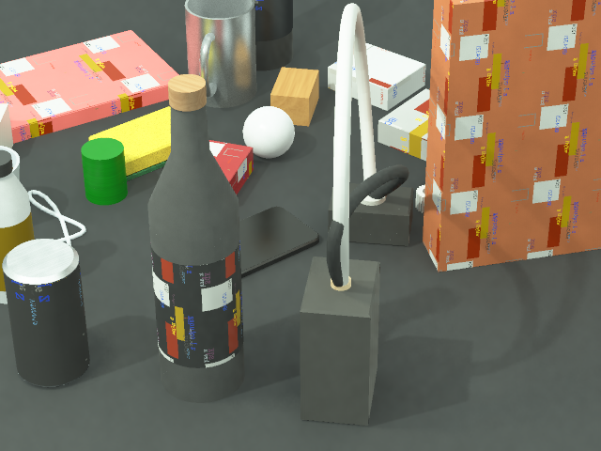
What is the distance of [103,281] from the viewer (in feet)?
4.951

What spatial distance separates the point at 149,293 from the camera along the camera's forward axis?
1492 millimetres

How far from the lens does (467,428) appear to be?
133.0 centimetres

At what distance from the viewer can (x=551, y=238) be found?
1.526m

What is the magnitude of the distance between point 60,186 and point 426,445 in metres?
0.548

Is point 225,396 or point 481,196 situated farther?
point 481,196

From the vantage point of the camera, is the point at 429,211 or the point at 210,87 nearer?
the point at 429,211

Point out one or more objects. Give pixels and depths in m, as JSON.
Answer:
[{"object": "block", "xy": [297, 94], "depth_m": 1.738}, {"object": "book", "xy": [82, 84], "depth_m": 1.796}]

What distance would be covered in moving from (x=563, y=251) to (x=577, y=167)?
0.098 m

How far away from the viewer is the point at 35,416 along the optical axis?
134.6cm

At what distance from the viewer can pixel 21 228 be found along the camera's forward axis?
4.726 feet

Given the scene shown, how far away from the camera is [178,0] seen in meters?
2.018

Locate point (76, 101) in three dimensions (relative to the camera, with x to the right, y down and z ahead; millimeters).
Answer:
(-257, -141, 1762)

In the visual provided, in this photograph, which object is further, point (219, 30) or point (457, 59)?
point (219, 30)

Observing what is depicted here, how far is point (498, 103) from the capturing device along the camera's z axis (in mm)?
1422

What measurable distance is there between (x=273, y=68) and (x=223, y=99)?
0.108 meters

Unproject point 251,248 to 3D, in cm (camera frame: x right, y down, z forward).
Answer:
(-4.9, 2.3, 153.9)

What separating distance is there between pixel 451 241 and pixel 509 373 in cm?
16.6
